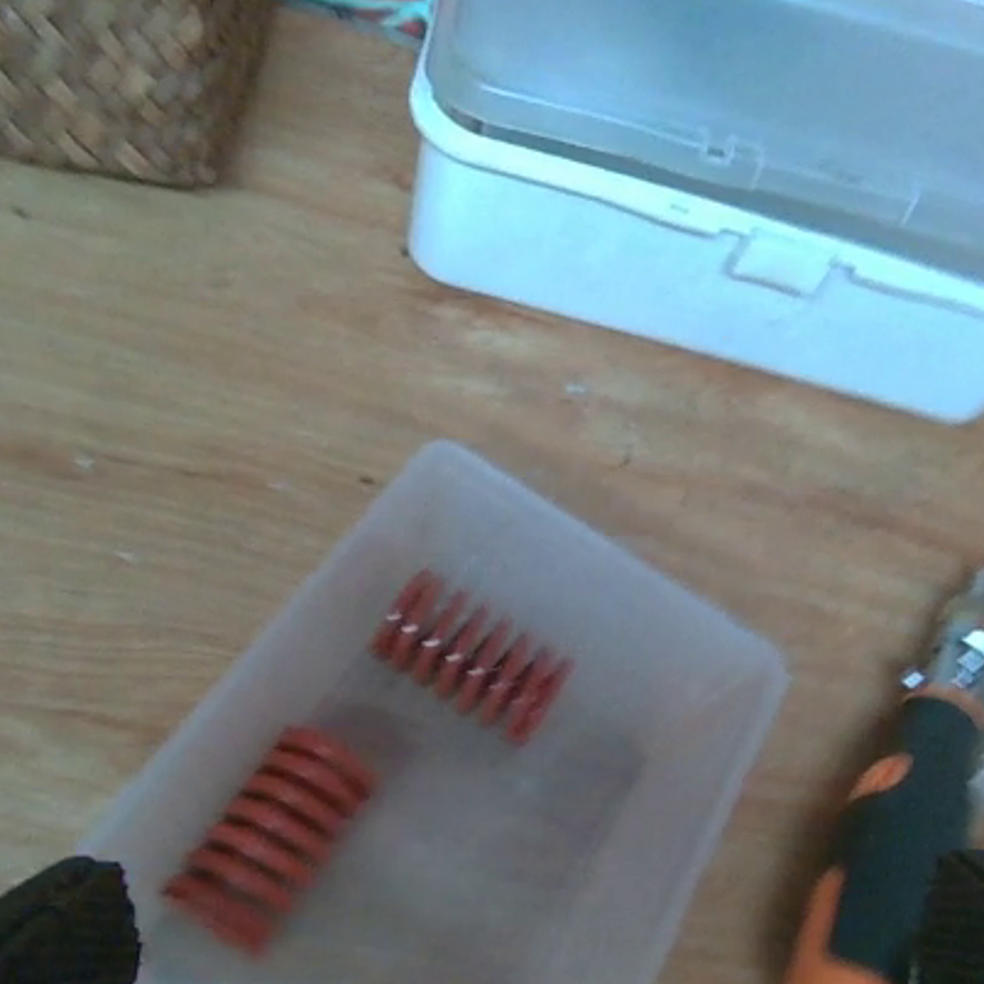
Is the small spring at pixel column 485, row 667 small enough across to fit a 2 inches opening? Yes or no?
yes

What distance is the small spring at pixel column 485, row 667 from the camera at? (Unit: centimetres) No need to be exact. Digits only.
26

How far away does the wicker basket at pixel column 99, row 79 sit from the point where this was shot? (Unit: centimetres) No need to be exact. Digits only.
30

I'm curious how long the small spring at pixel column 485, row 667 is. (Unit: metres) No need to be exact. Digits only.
0.05

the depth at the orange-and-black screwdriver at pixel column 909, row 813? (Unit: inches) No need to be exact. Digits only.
11

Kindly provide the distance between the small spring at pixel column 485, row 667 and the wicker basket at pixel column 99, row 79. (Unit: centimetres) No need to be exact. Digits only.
23

